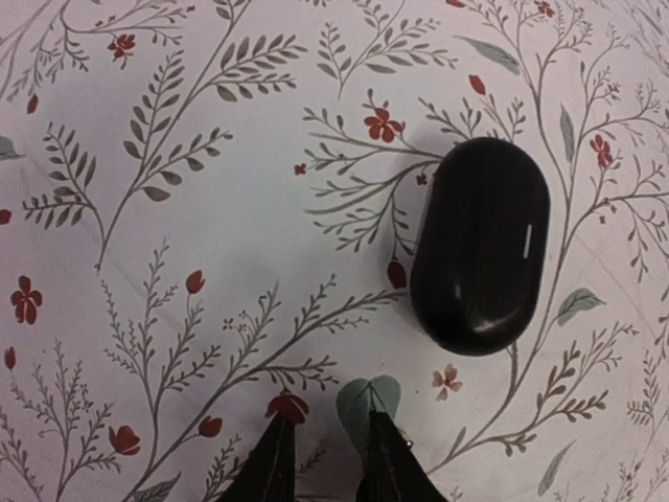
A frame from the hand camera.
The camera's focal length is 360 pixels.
**camera-to-point at <324, 56> minus camera-to-point at <462, 468> (centimeters)? Roughly is fine. Return JSON.**
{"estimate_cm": 2}

**How far off is the point at <520, 142> from the point at <94, 105> (centimeters)? Roughly is fine. Return JSON.**
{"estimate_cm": 17}

**Can you tell if the point at <184, 218> is more than 23 cm away from the camera? Return JSON.**
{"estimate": false}

**How far off is the point at <94, 105> from whoever took this picture (centimeters)? Roughly is fine. Return JSON.**
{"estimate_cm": 11}

